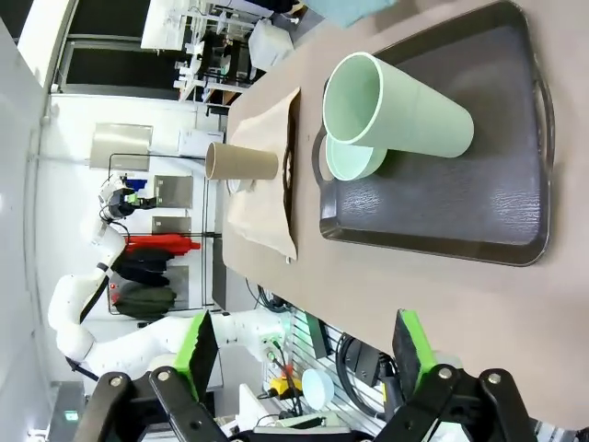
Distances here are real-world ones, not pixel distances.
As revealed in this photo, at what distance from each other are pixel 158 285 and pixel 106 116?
7.473 ft

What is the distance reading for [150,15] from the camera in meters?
2.450

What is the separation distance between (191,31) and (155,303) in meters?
3.276

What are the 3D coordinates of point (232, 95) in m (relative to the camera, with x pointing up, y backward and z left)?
(1.412, -3.292, 0.701)

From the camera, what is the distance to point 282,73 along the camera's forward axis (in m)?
0.765

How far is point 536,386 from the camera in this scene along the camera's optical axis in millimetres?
257

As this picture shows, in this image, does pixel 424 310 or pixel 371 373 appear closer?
pixel 424 310

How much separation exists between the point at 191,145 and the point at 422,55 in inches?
157.05

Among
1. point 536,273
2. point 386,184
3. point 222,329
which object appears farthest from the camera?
point 222,329

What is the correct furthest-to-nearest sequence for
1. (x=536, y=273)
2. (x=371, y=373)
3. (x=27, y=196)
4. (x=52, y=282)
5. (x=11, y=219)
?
(x=52, y=282) > (x=27, y=196) > (x=11, y=219) > (x=371, y=373) > (x=536, y=273)

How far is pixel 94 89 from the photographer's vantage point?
10.841ft

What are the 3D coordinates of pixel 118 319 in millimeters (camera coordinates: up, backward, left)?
(-1180, -3782, 2338)

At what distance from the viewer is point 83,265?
3.571 metres

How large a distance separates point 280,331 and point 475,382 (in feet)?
3.256

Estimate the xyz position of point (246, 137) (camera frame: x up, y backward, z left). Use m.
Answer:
(0.262, -0.928, 0.151)

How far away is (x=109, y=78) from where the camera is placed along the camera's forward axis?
3.375 metres

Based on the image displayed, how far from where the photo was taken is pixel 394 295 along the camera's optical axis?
0.456 metres

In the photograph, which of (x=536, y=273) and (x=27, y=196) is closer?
(x=536, y=273)

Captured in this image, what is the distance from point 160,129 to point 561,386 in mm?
4425

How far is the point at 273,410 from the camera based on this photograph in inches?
43.00

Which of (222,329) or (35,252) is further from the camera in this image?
(35,252)

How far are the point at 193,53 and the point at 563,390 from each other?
11.058 ft

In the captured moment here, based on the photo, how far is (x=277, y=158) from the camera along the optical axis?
0.774 metres
